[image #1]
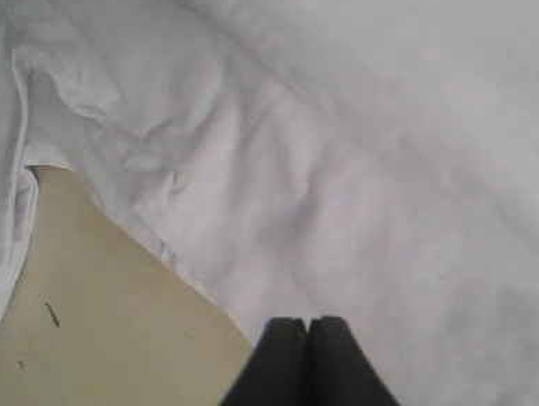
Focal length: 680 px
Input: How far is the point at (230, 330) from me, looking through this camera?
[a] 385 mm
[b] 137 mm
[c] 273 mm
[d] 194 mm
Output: [c]
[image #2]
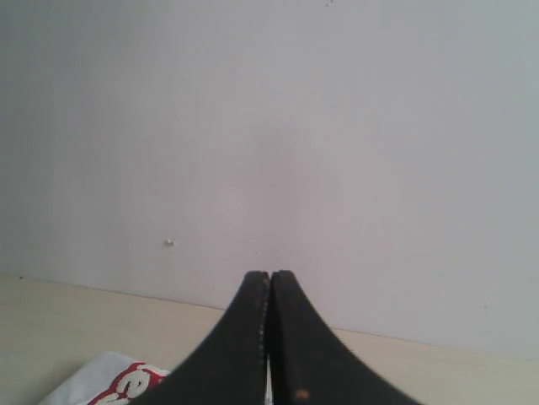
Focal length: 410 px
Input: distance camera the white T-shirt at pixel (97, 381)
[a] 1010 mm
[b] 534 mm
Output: [b]
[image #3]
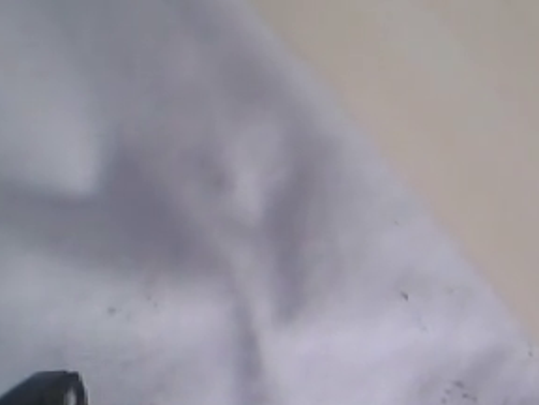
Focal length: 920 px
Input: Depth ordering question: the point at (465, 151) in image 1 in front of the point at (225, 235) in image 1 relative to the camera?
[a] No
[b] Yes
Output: [b]
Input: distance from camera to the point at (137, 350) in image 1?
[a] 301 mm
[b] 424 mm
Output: [a]
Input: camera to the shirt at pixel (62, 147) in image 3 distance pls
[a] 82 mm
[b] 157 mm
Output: [b]
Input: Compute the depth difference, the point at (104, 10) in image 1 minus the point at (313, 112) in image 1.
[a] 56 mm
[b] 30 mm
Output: [a]
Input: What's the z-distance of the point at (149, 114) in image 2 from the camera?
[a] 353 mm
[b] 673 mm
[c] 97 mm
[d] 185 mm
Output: [b]
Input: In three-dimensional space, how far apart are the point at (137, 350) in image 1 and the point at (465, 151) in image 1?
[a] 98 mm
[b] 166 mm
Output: [b]
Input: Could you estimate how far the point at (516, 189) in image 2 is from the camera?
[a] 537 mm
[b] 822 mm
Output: [a]
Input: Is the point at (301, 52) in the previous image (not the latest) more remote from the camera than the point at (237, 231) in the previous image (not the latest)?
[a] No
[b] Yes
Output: [a]
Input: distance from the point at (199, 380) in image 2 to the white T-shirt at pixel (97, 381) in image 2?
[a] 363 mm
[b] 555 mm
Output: [b]
